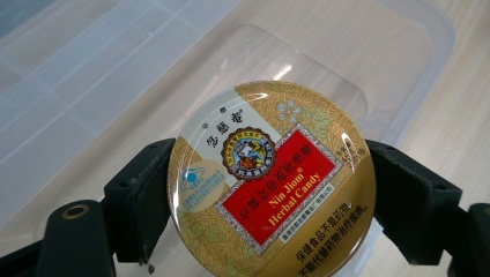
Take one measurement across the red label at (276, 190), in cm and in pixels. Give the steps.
Real size ≈ 3.5 cm
Endpoints: (241, 226), (318, 149)
Size in the image = √((318 − 241)² + (226 − 149)²) = 109 px
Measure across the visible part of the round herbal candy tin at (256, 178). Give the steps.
Real size ≈ 6.6 cm
Endpoints: (169, 178), (373, 178)
Size in the image = 373 − 169 = 204 px
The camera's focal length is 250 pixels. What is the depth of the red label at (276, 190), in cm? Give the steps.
Depth = focal length × real size ÷ size in the image = 250 × 3.5 ÷ 109 = 8.0 cm
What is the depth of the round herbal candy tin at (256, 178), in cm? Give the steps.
Depth = focal length × real size ÷ size in the image = 250 × 6.6 ÷ 204 = 8.1 cm
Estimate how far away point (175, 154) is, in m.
0.08
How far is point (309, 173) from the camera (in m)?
0.08
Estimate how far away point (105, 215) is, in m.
0.07
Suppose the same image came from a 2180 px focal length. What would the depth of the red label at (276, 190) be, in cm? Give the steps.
Depth = focal length × real size ÷ size in the image = 2180 × 3.5 ÷ 109 = 70.0 cm
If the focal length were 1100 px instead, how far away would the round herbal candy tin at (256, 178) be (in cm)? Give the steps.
Depth = focal length × real size ÷ size in the image = 1100 × 6.6 ÷ 204 = 35.6 cm
